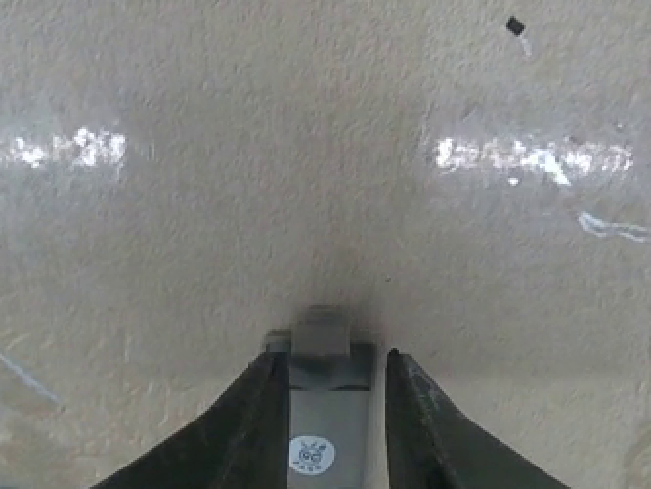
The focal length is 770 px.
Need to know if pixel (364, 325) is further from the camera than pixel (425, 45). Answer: Yes
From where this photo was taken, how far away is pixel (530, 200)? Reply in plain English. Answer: It's 14.4 centimetres away.
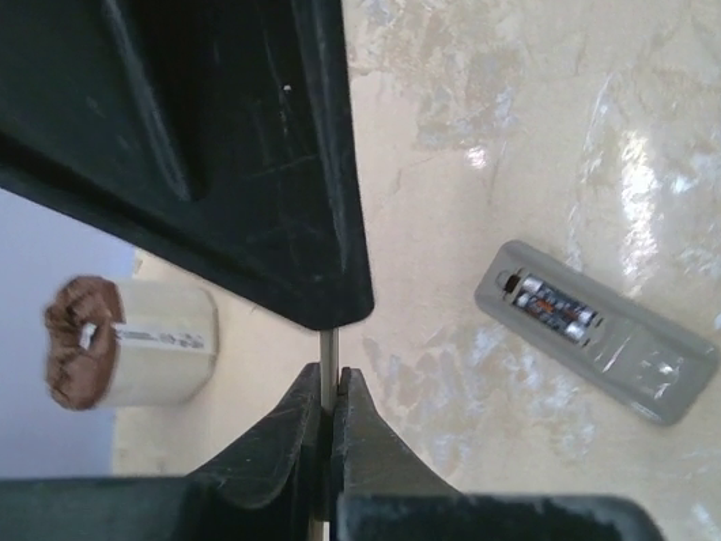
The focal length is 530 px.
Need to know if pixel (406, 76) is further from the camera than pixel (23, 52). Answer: Yes
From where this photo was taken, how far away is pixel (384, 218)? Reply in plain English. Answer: It's 41.3 centimetres away.
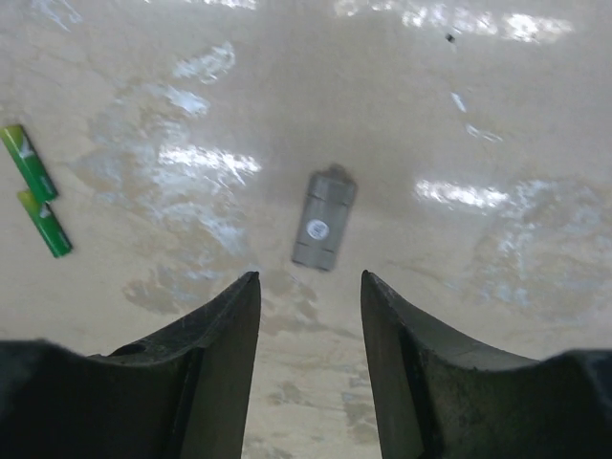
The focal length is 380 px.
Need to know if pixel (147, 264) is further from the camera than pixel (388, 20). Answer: Yes
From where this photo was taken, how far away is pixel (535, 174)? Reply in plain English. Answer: It's 17.8 centimetres away.
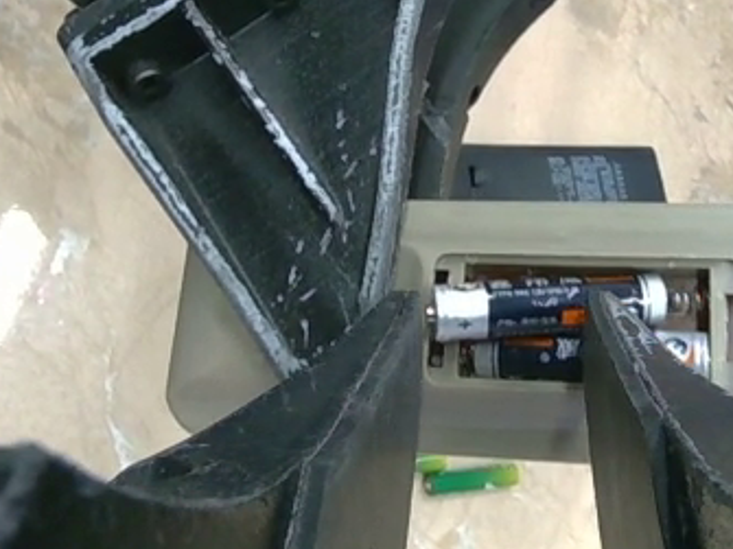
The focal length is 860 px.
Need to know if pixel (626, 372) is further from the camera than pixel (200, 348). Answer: No
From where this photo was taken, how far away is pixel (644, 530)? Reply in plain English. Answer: It's 8.0 centimetres away.
